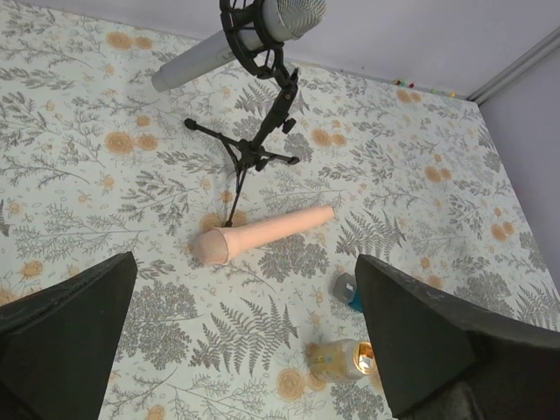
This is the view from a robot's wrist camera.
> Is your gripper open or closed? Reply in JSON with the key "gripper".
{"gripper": "open"}
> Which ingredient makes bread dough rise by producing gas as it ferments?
Yeast
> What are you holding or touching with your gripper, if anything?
I'm not holding anything.
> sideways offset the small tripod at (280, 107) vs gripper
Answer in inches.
1.5 inches right
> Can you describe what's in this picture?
A silver microphone on a small black tripod stands on a surface with a botanical print, near a peach microphone-shaped object, a small blue item and a yellowish container, with two dark gripper fingers in the foreground.
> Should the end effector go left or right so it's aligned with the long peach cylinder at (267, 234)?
right
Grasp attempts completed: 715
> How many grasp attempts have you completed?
715 grasp attempts
